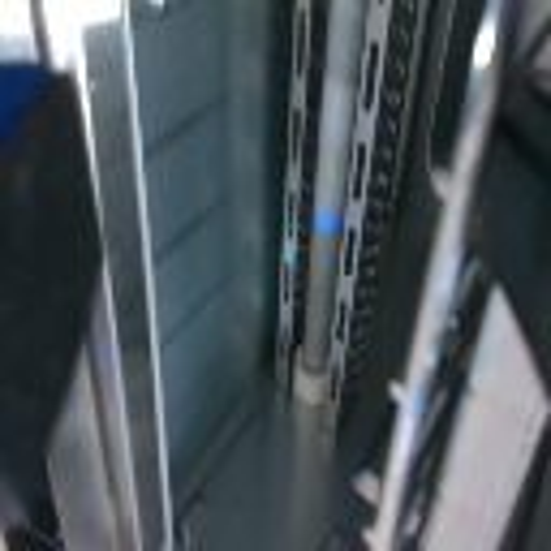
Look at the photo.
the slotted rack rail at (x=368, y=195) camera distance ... 17 cm.
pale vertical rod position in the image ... (x=320, y=260)
